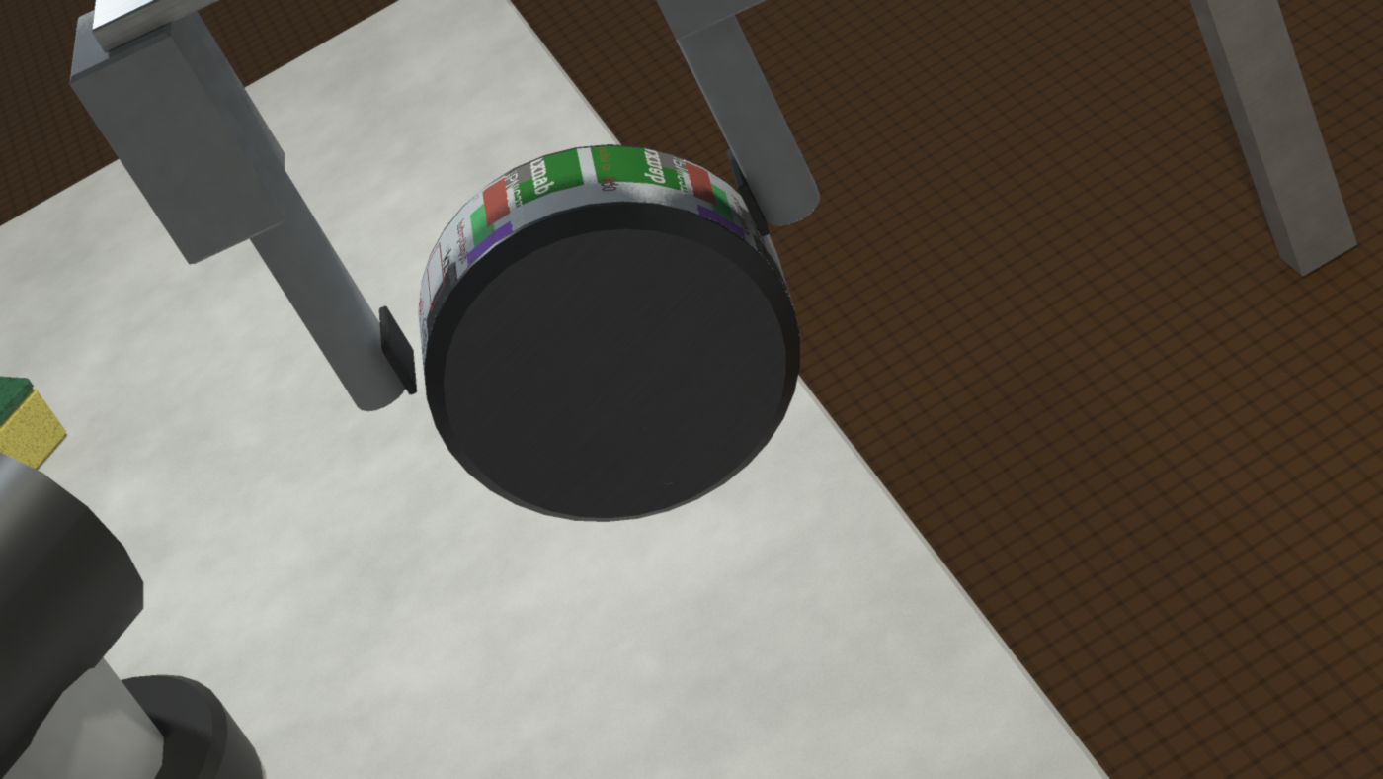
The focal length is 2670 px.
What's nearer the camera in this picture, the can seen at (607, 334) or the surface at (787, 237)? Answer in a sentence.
I'd say the can seen at (607, 334).
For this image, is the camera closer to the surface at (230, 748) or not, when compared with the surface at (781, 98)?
Yes.
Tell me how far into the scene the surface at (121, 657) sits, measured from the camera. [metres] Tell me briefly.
1.11 meters from the camera.
